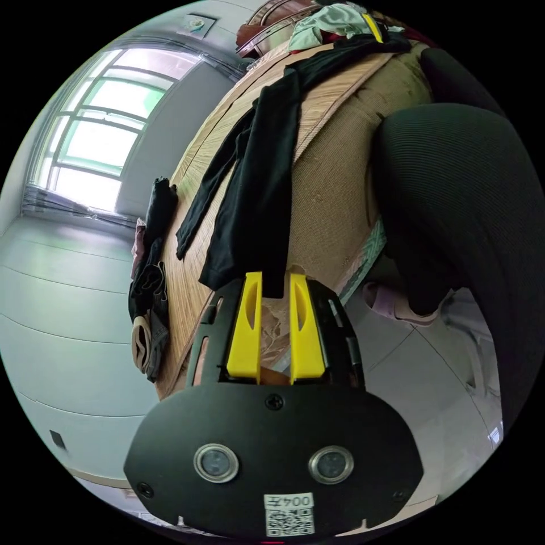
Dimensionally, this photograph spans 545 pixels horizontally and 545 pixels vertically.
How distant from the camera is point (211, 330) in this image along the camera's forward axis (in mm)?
77

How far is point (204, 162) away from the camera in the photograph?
0.50 metres

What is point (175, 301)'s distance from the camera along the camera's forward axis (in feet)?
1.19

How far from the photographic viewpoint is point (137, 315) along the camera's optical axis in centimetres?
33.2

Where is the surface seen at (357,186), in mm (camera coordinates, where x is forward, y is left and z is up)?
(191, -119, 130)

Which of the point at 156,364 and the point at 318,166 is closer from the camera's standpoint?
the point at 318,166

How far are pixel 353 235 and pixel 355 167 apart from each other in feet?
0.36

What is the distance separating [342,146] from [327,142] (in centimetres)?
2.4

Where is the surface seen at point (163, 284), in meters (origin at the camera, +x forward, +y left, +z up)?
(0.469, 0.381, -0.026)

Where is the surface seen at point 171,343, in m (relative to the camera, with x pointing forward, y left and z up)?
(0.352, 0.276, -0.175)

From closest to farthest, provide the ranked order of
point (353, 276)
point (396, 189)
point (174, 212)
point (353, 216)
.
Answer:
point (396, 189), point (353, 216), point (353, 276), point (174, 212)

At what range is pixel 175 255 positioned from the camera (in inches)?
18.14

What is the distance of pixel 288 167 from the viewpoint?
154 millimetres

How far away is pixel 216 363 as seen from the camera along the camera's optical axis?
6.3 centimetres

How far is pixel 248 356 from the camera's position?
0.07 meters

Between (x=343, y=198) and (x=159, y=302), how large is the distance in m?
0.53

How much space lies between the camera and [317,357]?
67 millimetres

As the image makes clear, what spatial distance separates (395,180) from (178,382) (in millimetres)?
616

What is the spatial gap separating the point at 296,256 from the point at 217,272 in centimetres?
10.7

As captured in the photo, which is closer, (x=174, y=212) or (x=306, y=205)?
(x=306, y=205)

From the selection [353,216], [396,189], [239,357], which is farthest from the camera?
[353,216]

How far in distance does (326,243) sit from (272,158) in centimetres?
13.9

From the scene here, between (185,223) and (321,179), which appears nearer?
(321,179)
